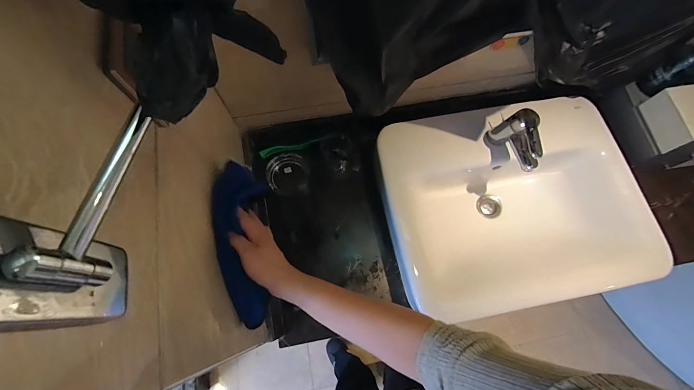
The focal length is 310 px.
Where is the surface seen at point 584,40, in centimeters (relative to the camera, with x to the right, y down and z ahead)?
(34.2, -22.3, 44.6)

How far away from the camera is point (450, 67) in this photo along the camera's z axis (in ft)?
2.15

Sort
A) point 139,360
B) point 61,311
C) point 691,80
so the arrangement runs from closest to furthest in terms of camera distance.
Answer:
1. point 61,311
2. point 139,360
3. point 691,80

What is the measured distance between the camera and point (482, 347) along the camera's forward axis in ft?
1.04

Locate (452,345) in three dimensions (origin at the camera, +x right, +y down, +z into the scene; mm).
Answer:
(114, 163, 334)

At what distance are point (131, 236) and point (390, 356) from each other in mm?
320

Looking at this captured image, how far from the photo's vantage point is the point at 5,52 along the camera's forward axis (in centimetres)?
17.5

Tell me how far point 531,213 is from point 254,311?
2.182 feet

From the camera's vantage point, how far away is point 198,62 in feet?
0.63

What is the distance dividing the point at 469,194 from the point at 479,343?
521 mm

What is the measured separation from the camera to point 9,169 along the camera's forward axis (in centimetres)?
16.3

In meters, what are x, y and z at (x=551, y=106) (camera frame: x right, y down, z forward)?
(0.492, -0.212, 0.746)

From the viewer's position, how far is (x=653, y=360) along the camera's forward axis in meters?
1.19

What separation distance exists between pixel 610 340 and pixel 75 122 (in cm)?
172.4

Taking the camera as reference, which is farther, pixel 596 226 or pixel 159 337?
pixel 596 226

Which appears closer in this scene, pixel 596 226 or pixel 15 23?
pixel 15 23

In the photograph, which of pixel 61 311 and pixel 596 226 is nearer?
pixel 61 311

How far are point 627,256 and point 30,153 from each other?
88.7 centimetres

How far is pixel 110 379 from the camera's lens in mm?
200

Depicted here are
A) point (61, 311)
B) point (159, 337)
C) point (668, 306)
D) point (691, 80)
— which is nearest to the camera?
point (61, 311)

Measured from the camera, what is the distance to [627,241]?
0.62m

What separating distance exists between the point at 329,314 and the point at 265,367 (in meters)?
1.06

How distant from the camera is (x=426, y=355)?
364mm
